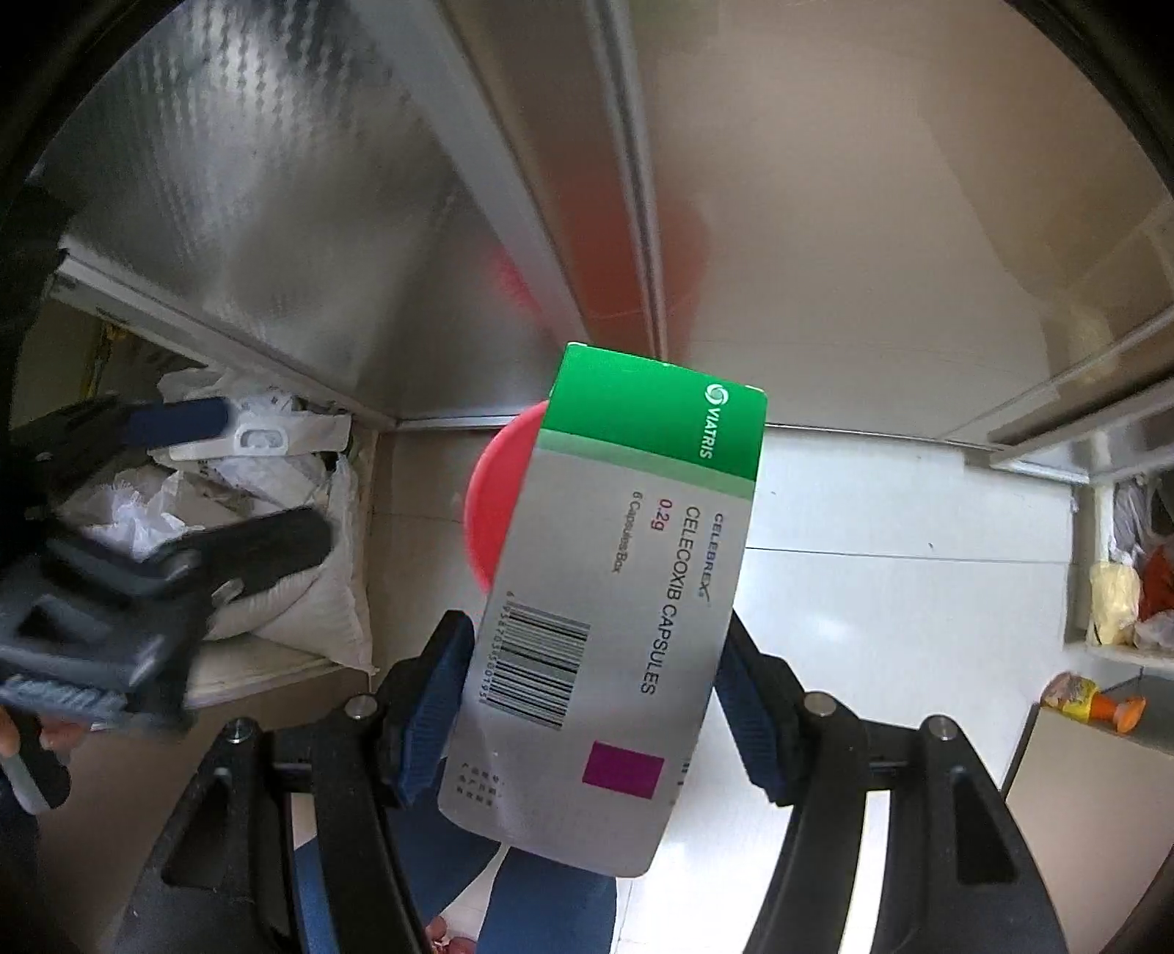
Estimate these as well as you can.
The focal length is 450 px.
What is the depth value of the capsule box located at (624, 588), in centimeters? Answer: approx. 9.4 cm
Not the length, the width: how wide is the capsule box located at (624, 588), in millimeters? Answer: approx. 52 mm
